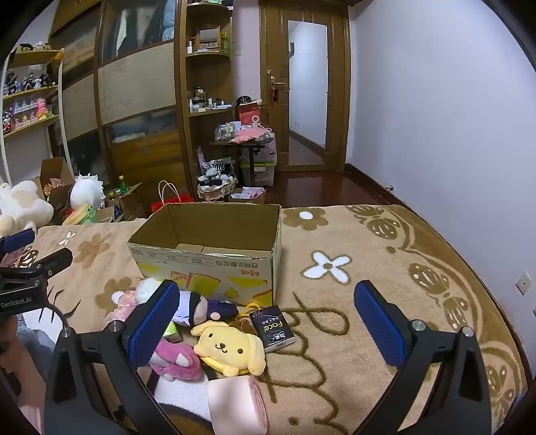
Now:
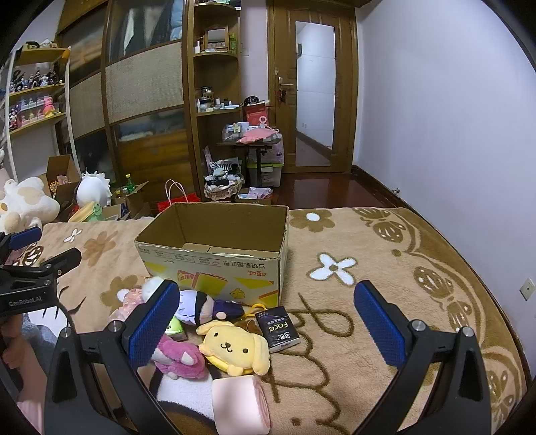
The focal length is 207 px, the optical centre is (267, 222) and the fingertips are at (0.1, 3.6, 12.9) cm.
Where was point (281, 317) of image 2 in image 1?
[275, 316]
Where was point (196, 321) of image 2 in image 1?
[190, 322]
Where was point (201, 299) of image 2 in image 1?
[195, 300]
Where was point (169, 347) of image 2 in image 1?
[163, 349]
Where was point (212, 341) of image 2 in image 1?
[206, 342]
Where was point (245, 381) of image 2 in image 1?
[241, 381]
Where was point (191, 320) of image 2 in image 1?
[185, 321]
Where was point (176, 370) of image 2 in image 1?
[171, 372]
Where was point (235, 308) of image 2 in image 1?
[229, 308]
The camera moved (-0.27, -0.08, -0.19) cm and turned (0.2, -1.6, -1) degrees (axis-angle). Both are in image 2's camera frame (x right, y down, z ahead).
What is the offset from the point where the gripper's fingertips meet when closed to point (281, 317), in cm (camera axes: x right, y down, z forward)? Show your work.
Same point in image 1: (275, 316)
Lens distortion: small
Corrected for the turn = (275, 316) rotated by (-0.2, 1.6, 1) degrees = (279, 317)
Shift in x = 279 - 281 = -2 px, too small to triangulate
Estimated depth ≈ 27.8 cm
Right of the camera ≈ 2.0 cm
Down from the camera ≈ 13.8 cm
Offset = (right, down, depth) - fingertips = (2.0, 13.8, 27.8) - (0.1, 3.6, 12.9) = (1.9, 10.2, 14.9) cm
If I closed now, would that point be between the fingertips? no
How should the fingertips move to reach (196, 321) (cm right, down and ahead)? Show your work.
Same point in image 1: (190, 322)
Lens distortion: too large to triangulate
Estimated depth ≈ 25.5 cm
Right of the camera ≈ -10.0 cm
Down from the camera ≈ 13.9 cm
Offset = (right, down, depth) - fingertips = (-10.0, 13.9, 25.5) - (0.1, 3.6, 12.9) = (-10.1, 10.3, 12.6) cm
If I closed now, would that point be between the fingertips? no
